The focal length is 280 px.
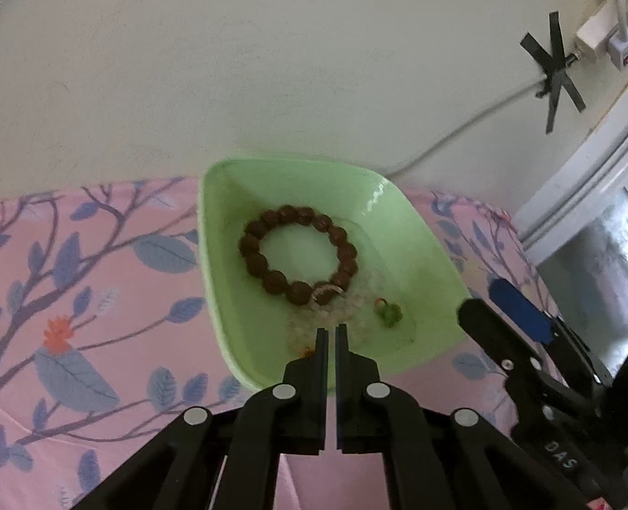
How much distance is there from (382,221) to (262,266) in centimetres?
12.5

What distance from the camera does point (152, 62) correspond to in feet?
0.417

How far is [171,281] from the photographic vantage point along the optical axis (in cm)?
17.7

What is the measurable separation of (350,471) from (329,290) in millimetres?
123

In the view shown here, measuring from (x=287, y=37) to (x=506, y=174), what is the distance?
1.196ft

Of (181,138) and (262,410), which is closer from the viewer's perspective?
(262,410)

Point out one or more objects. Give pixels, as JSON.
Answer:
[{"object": "green tray", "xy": [237, 315]}]

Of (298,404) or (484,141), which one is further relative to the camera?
(484,141)

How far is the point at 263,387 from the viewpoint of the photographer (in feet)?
0.353

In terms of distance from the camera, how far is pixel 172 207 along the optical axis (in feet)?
0.698

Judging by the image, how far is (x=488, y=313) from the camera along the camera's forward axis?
0.387ft

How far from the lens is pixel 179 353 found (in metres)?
0.151

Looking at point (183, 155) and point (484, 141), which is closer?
point (183, 155)

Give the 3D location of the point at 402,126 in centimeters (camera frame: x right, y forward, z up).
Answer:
(8.0, 23.4, 12.0)

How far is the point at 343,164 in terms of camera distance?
9.61 inches

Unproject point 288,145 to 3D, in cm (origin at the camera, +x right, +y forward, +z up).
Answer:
(-2.2, 22.5, 9.2)

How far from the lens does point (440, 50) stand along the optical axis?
6.62 inches

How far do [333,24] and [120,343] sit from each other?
0.244 m
